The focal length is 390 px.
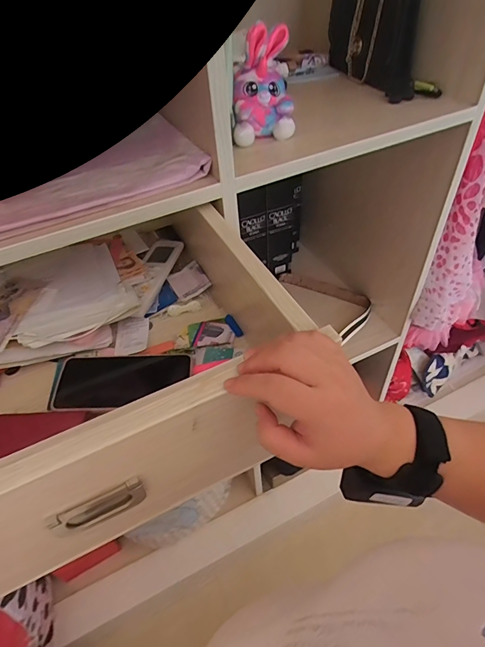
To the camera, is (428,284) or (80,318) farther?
(428,284)

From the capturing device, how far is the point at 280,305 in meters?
0.363

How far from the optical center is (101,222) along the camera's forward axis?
44.7 centimetres

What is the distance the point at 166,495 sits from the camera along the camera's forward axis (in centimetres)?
36.9

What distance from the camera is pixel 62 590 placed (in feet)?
3.433

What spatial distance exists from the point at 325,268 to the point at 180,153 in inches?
28.53

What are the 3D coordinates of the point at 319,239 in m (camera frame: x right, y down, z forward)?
(0.220, -0.239, 1.112)

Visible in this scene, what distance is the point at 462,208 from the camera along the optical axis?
0.709 m

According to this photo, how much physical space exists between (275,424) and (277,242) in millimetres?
804

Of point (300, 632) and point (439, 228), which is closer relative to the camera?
point (300, 632)

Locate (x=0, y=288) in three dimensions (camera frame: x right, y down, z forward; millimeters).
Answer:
(-326, -48, 527)

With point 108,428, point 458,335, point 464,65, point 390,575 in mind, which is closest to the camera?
point 390,575

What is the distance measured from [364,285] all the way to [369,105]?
48.8 centimetres

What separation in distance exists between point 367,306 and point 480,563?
822 millimetres

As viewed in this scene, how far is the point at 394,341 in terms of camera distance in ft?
3.191

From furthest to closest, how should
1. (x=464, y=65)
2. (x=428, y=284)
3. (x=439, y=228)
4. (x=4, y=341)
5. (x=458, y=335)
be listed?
(x=458, y=335), (x=428, y=284), (x=439, y=228), (x=464, y=65), (x=4, y=341)

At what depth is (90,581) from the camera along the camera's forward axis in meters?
1.078

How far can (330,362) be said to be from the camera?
290 millimetres

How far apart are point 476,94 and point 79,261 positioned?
620 millimetres

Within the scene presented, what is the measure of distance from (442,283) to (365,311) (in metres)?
0.234

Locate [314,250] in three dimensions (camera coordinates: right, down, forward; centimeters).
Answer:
(21.3, -21.6, 115.3)

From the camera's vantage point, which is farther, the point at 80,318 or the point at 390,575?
the point at 80,318

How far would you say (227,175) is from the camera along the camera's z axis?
0.455m
